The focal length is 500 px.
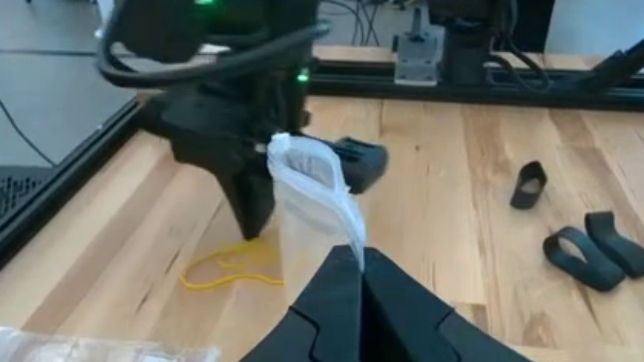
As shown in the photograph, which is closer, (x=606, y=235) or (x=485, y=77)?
(x=606, y=235)

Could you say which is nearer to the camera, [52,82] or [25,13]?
[52,82]

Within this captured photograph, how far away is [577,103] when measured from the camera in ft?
1.892

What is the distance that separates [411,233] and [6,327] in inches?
11.77

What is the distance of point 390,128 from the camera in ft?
1.811

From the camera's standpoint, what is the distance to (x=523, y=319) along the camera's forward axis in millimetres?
327

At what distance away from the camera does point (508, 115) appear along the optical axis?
57.1 cm

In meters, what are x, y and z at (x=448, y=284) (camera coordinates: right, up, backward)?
(0.090, -0.074, -0.355)

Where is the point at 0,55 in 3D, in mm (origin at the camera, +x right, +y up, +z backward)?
(-2003, 778, -3040)

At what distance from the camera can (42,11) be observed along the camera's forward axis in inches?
151.02

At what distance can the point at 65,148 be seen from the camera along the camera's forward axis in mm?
2075

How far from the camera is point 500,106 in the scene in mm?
590

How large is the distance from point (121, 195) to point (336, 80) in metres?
0.296

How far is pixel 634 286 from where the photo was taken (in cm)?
35.1

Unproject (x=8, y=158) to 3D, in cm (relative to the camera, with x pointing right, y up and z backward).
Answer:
(-129.7, 9.1, -201.4)

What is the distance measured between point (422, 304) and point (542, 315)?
11.53 inches

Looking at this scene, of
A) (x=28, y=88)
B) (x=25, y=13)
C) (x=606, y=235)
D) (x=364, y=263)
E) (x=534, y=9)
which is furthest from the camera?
(x=25, y=13)

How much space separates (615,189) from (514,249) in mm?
138

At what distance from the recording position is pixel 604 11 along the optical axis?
3.143 m

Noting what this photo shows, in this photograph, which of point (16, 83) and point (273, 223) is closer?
point (273, 223)

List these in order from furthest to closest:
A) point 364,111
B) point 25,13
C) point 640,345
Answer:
point 25,13
point 364,111
point 640,345

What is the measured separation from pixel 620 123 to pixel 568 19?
2.869m

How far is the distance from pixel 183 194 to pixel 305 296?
1.296ft
